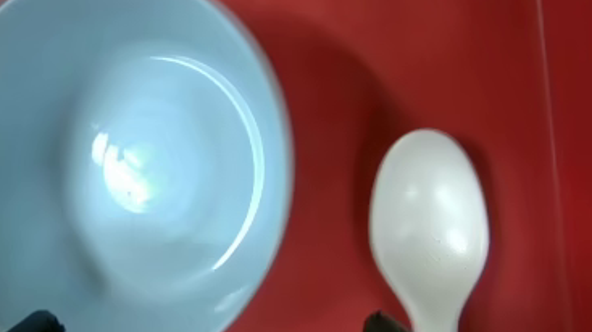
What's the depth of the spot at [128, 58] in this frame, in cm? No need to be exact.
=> 18 cm
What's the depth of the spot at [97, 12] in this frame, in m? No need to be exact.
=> 0.15 m
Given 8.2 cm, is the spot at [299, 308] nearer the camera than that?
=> no
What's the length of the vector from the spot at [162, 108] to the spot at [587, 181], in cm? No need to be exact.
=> 13 cm
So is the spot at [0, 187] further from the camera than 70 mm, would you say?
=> yes
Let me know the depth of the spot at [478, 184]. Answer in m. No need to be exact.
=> 0.16 m
